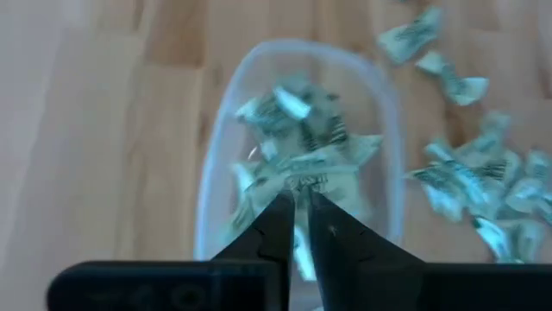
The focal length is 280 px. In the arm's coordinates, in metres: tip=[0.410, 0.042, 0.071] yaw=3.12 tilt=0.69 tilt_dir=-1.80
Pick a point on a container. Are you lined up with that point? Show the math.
Container: pixel (279, 59)
Going straight down, the gripper lands at: (276, 224)
Offset right in the picture: about 0.001 m
Offset up in the picture: about 0.117 m
Picture right, in the arm's axes = (cos(yaw), sin(yaw)) = (cos(3.12), sin(3.12)) = (-1.000, 0.022)
Picture up, in the arm's axes = (-sin(yaw), cos(yaw)) = (-0.022, -1.000)
Move = offset right * picture right + offset up * picture up = 0.001 * (-1.000, 0.022) + 0.117 * (-0.022, -1.000) = (-0.004, -0.117) m
New position = tip + move = (0.410, 0.042) + (-0.004, -0.117) = (0.406, -0.075) m
Length of the move = sqrt((-0.004)^2 + (-0.117)^2) = 0.117 m
Lined up (within 0.02 m)? 0.117 >= 0.02, so no
